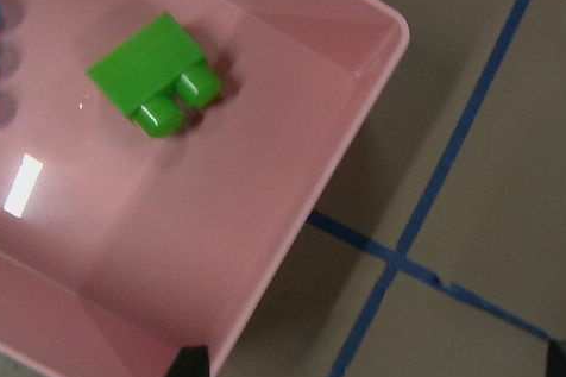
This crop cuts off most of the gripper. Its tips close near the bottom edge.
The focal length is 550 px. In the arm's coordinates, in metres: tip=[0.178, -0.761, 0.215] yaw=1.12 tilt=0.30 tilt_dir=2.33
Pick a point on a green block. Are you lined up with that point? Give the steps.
Green block: pixel (158, 64)
Going straight down, the gripper lands at: (320, 303)
Error right in the picture ≈ -0.102 m
Error up in the picture ≈ 0.148 m
Picture right, in the arm's axes = (cos(yaw), sin(yaw)) = (cos(1.12), sin(1.12)) = (0.436, 0.900)
Picture up, in the arm's axes = (-sin(yaw), cos(yaw)) = (-0.900, 0.436)
Move = error right × picture right + error up × picture up = -0.102 × (0.436, 0.900) + 0.148 × (-0.900, 0.436) = (-0.178, -0.027) m
Goal = tip + move = (0.178, -0.761) + (-0.178, -0.027) = (0.000, -0.788) m
Distance to move = √((-0.178)² + (-0.027)²) = 0.180 m
Lined up (within 0.02 m)? 0.180 ≥ 0.02, so no
